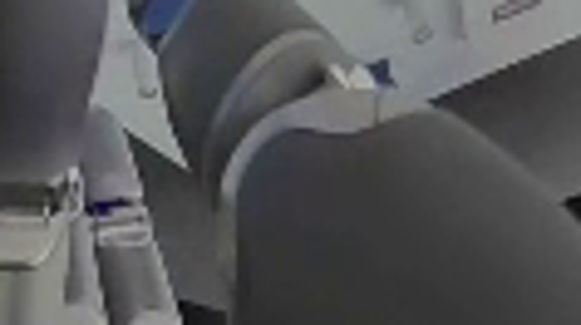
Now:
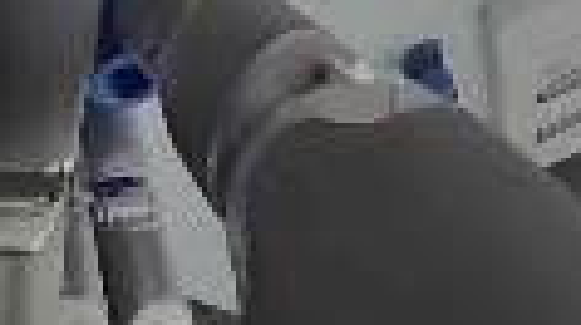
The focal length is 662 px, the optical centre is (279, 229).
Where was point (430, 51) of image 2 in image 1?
out of view
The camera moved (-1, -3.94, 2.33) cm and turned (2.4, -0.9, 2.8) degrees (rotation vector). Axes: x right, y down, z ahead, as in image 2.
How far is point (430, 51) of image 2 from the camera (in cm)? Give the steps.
In image 1: out of view, so can't triangulate
Estimated depth ≈ 18.9 cm
